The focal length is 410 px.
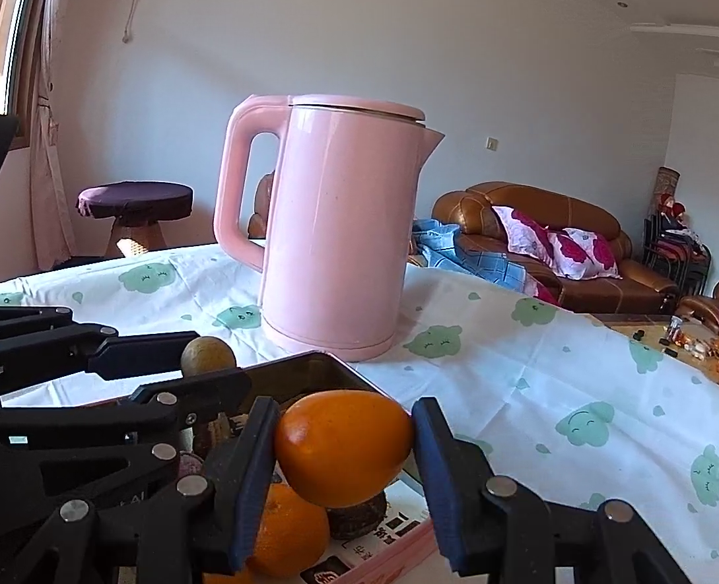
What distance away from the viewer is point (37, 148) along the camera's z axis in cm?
149.3

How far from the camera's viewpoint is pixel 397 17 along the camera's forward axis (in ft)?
7.088

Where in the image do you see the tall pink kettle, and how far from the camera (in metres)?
[339, 226], 0.325 metres

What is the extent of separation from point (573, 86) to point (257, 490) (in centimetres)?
365.9

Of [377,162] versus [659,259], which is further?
[659,259]

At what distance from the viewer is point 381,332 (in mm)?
375

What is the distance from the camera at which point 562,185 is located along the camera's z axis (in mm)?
3022

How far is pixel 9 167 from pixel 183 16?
4.117 feet

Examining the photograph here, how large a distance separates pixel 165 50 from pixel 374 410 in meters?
2.462

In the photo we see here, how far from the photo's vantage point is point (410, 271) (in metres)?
0.476

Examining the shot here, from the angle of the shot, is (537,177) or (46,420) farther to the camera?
(537,177)

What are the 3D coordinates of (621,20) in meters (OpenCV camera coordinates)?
(2.529, -2.607, 2.601)

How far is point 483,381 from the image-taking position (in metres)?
0.361

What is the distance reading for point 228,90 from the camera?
6.671ft

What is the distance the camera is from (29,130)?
1.419 metres

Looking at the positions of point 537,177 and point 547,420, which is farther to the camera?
point 537,177

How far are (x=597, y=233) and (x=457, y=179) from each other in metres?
1.291

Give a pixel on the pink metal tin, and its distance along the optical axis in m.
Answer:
(339, 581), 0.125 m

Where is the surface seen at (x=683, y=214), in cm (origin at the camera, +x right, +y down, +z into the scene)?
(333.3, -82.1, 311.9)
